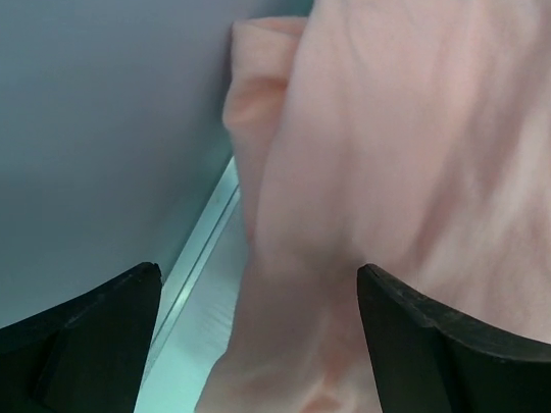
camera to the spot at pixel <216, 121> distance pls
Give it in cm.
about 18 cm
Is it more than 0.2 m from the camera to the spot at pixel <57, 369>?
no
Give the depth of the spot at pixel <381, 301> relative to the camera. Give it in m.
about 0.12 m
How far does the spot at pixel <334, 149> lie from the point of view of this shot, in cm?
about 15 cm
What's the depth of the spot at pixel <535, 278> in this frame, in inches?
about 6 in
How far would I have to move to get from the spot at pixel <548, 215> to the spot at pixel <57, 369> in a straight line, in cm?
about 16 cm
